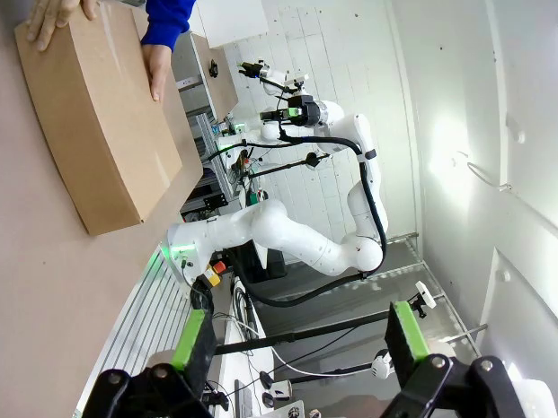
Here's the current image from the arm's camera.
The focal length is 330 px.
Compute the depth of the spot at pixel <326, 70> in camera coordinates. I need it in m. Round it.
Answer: 2.9
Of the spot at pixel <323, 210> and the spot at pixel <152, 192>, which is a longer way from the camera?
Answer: spot at pixel <323, 210>
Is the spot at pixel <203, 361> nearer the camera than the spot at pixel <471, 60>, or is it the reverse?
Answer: spot at pixel <203, 361>
